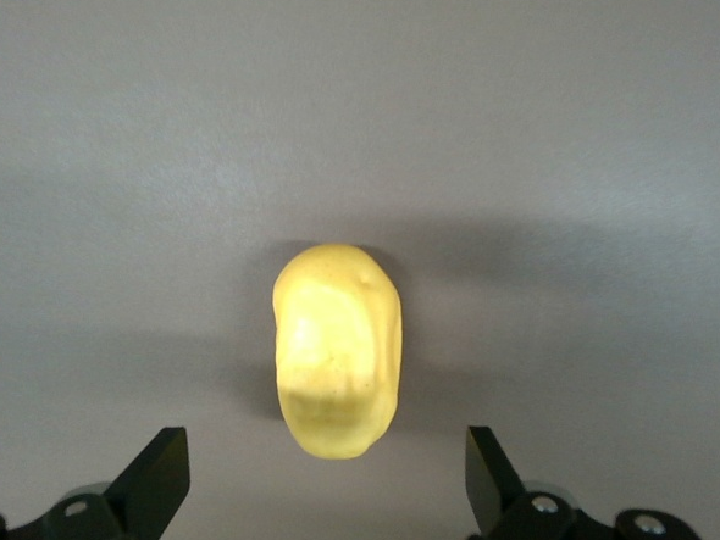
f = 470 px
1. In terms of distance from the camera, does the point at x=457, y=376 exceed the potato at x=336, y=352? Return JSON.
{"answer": true}
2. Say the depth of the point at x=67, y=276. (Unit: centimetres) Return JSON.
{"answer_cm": 23.2}
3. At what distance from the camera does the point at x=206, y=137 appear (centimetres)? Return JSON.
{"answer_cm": 22.5}
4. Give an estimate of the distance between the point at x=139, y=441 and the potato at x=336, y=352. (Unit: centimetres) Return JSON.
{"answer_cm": 13.2}
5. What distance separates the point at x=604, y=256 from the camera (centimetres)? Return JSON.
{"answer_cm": 23.0}
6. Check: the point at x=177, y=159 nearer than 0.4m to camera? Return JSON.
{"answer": true}
